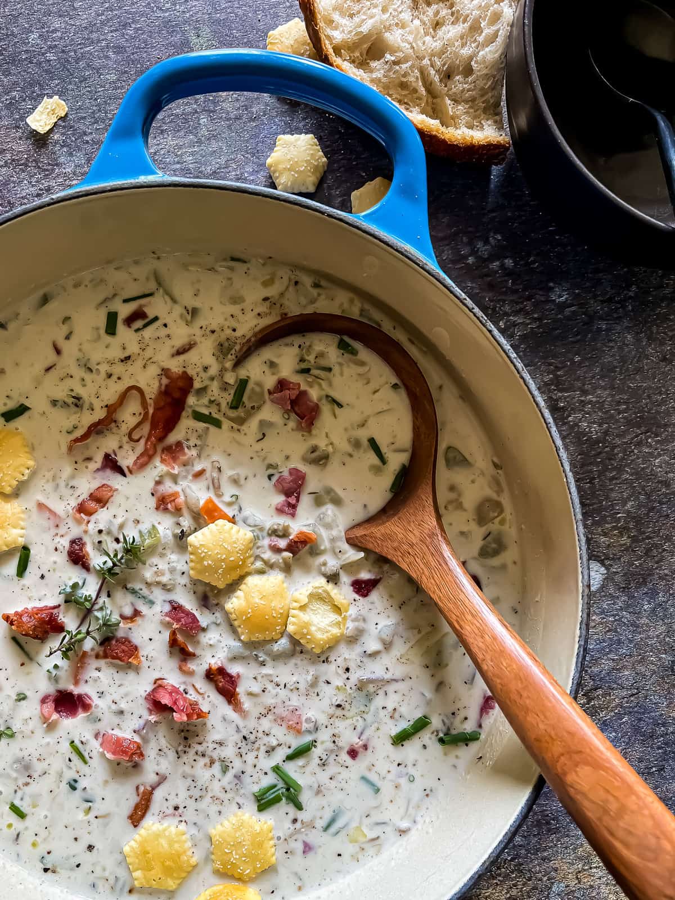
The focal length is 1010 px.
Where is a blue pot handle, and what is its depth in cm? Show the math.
Pixel: (286, 85)
Edge pixels: (127, 93), (424, 157)
Size in pixels = √((424 - 127)² + (157 - 93)²) = 304 px
Actual size ≈ 9.7 cm
Distance from the camera = focal length × actual size / size in pixels = 1010 × 9.7 / 304 = 32.2 cm
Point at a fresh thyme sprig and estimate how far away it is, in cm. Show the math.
Pixel: (108, 574)
Edge pixels: (61, 655), (153, 525)
Size in pixels = √((153 - 61)² + (655 - 525)²) = 159 px
Actual size ≈ 5.4 cm
Distance from the camera = focal length × actual size / size in pixels = 1010 × 5.4 / 159 = 34.3 cm
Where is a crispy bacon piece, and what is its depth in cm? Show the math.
Pixel: (164, 414)
Edge pixels: (134, 473), (183, 372)
Size in pixels = √((183 - 134)² + (473 - 372)²) = 112 px
Actual size ≈ 3.9 cm
Distance from the camera = focal length × actual size / size in pixels = 1010 × 3.9 / 112 = 35.2 cm
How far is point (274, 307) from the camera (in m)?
0.358
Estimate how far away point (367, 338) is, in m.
0.352
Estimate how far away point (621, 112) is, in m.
0.360
